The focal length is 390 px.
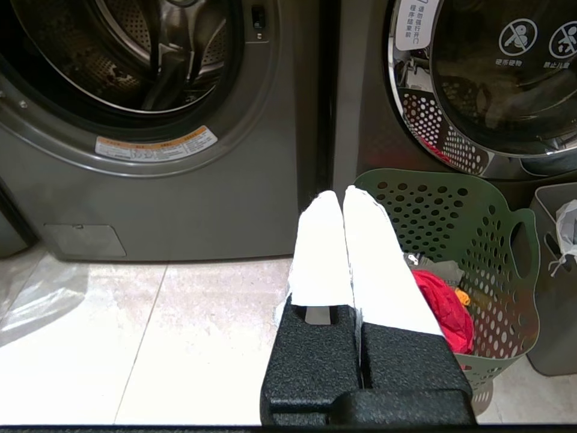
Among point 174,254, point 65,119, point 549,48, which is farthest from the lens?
point 174,254

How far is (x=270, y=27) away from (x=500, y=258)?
1.874 ft

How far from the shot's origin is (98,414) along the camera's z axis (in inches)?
30.43

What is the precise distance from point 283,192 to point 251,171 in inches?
3.51

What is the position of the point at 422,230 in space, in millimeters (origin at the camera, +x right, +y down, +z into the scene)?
(300, 31, 856)

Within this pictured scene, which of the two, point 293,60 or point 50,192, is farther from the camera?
point 50,192

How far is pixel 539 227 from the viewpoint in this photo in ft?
2.37

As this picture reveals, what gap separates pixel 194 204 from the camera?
0.88 m

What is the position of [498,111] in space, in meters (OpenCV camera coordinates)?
(0.374, -0.187, 0.674)

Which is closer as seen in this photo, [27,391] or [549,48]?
[549,48]

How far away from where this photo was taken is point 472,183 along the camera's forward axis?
0.76 m

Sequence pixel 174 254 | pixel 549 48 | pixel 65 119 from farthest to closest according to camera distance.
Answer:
pixel 174 254
pixel 65 119
pixel 549 48

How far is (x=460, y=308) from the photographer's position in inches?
29.31

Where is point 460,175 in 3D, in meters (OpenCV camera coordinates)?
(0.340, -0.081, 0.756)

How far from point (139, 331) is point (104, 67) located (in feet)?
2.27

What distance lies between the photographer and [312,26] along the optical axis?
0.64 meters

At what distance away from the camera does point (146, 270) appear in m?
1.01

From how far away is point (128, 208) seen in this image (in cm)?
88.4

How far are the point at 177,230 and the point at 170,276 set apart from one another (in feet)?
0.45

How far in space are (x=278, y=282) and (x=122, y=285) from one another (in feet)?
1.25

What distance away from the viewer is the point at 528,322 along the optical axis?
0.56 m

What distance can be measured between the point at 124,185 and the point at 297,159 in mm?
367

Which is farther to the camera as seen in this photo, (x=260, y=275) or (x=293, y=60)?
(x=260, y=275)
